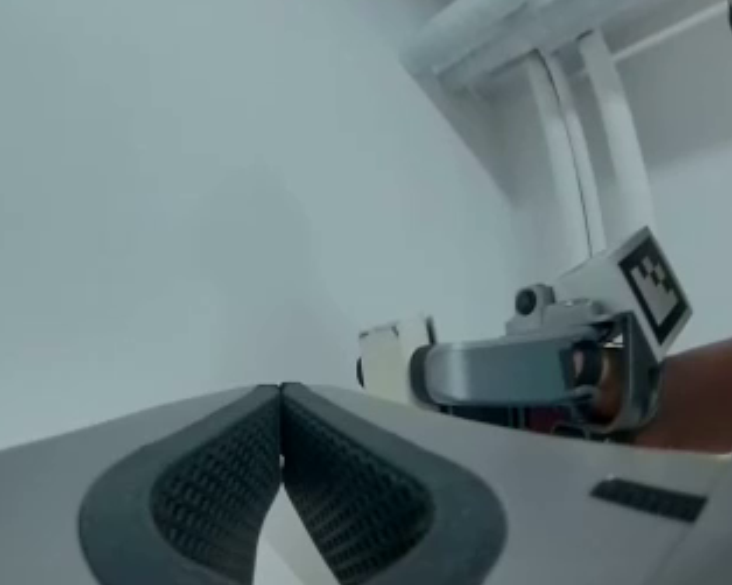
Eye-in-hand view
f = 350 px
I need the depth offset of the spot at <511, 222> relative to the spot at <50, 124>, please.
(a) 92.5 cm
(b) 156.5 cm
a
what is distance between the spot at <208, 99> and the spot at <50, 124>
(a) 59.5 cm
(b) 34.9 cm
b
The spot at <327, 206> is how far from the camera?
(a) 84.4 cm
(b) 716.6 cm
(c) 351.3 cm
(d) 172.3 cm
a
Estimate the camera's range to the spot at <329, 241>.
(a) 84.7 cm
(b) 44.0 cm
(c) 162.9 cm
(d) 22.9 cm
a
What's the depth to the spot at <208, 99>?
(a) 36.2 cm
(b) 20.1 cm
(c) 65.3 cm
c
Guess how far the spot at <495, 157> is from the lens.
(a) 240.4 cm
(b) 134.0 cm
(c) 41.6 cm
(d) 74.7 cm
b
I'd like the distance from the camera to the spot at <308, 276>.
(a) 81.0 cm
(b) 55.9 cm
a
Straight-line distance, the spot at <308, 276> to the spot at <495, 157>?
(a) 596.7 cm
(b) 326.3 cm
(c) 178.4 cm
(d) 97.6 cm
d
